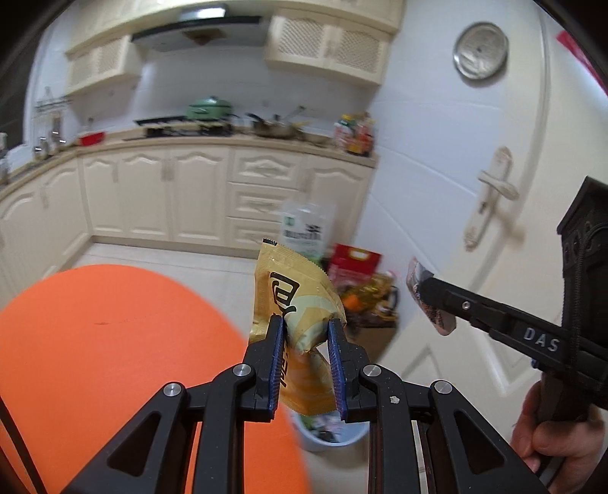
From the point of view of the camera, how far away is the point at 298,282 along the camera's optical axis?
0.391 ft

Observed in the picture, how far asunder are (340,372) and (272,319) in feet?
0.147

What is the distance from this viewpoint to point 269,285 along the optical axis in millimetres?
122

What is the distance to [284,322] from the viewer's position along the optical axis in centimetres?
11.1

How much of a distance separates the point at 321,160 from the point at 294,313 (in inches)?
47.16

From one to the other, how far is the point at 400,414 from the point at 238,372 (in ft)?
0.169

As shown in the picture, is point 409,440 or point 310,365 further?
point 310,365

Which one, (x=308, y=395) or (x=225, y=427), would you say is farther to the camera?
(x=308, y=395)

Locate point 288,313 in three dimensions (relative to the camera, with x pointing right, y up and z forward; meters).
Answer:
(-0.007, -0.029, 0.112)

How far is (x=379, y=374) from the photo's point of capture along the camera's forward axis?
67 mm

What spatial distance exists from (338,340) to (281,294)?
40 millimetres

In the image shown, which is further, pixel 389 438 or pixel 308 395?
pixel 308 395

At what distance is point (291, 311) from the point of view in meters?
0.112

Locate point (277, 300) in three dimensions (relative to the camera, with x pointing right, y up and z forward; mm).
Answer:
(-13, -24, 119)

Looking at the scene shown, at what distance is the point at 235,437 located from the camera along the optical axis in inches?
1.69

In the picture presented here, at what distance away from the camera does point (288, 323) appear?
0.110m

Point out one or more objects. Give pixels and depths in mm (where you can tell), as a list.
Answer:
- orange table [114, 342]
- rice bag [304, 235]
- red box [353, 262]
- light blue trash bin [331, 433]
- yellow snack packet [295, 292]: 116 mm
- white door [494, 190]

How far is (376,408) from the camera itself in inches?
2.26
